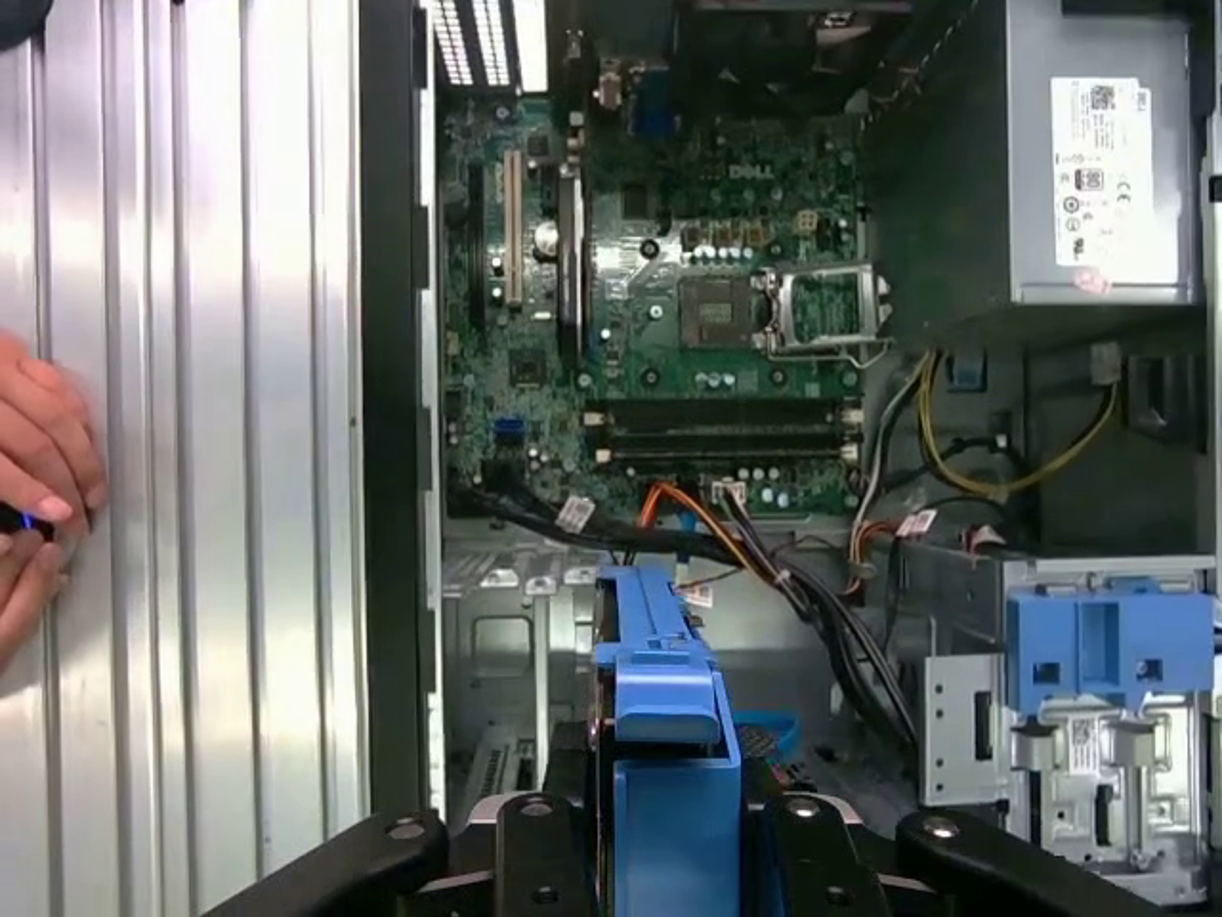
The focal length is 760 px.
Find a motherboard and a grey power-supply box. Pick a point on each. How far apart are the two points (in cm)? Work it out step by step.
Motherboard: at (669, 344), depth ~ 44.3 cm
Grey power-supply box: at (1033, 172), depth ~ 30.9 cm
Offset in the image plane ~ 14.8 cm
Depth offset = 44.3 - 30.9 = 13.4 cm
Total distance = sqrt(offset in the image plane**2 + depth offset**2) = sqrt(14.8**2 + 13.4**2) = 20.0 cm
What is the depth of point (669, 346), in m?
0.443
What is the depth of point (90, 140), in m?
0.444
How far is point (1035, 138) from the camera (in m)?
0.309
